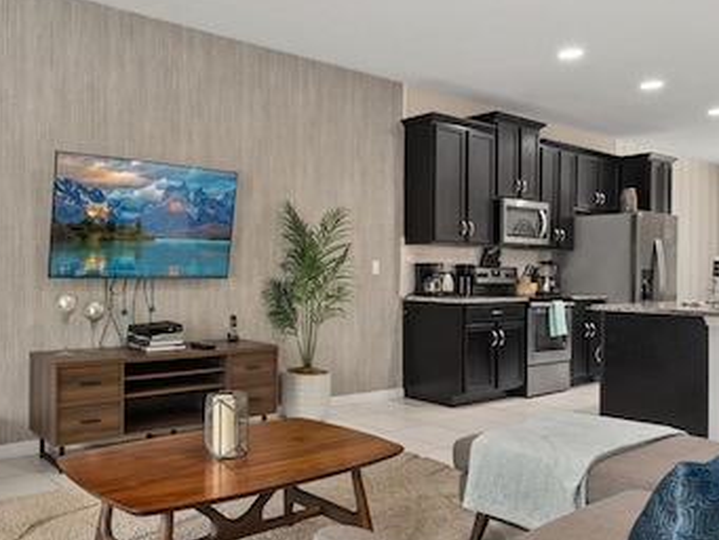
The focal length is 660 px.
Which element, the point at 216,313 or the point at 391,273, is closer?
the point at 216,313

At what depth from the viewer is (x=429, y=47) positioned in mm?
4991

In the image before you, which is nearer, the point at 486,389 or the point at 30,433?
the point at 30,433

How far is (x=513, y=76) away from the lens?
5.76 metres

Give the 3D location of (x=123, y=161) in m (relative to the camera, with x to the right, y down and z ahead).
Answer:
(-1.44, -0.67, 3.89)

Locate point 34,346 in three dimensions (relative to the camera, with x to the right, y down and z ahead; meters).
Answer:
(-1.88, 0.45, 3.57)

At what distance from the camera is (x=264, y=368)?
4287 millimetres

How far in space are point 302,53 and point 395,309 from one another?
7.38ft

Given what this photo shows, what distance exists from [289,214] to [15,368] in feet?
7.42

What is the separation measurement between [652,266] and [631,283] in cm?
33

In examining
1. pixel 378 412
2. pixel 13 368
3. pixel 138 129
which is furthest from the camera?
pixel 378 412

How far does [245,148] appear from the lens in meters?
4.71

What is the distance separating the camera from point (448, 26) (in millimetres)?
4597

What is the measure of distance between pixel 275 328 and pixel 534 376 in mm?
2528

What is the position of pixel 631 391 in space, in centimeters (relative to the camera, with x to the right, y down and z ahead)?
(174, 81, 472)

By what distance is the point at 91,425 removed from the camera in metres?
3.42

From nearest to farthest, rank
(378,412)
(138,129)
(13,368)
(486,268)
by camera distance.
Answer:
1. (13,368)
2. (138,129)
3. (378,412)
4. (486,268)

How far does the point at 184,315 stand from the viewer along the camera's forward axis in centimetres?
431

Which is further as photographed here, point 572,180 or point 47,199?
point 572,180

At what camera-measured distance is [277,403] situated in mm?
4430

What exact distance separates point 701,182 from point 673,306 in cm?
588

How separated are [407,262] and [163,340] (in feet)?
8.84

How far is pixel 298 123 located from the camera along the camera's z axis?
5.06 m
